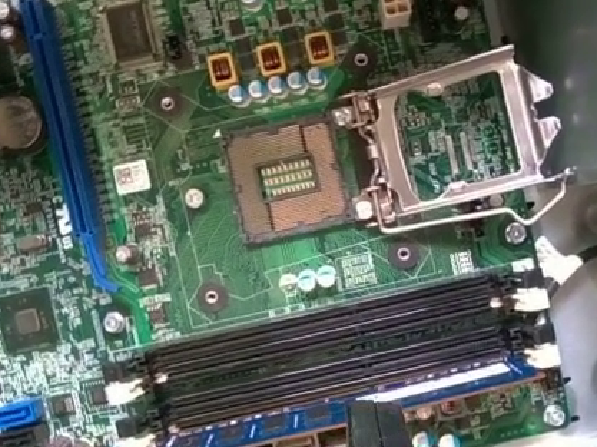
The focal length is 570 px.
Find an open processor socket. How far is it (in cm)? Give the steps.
Location: (289, 179)
Opposite edges: (276, 127), (298, 232)
Size in the image = √((298 - 276)² + (232 - 127)²) = 107 px
Actual size ≈ 4.0 cm
Distance = focal length · actual size / size in the image = 570 · 4.0 / 107 = 21.3 cm
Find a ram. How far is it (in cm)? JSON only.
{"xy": [304, 427], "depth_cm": 18.9}
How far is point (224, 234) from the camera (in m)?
0.217
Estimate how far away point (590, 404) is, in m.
0.230
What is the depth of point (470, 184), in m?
0.200
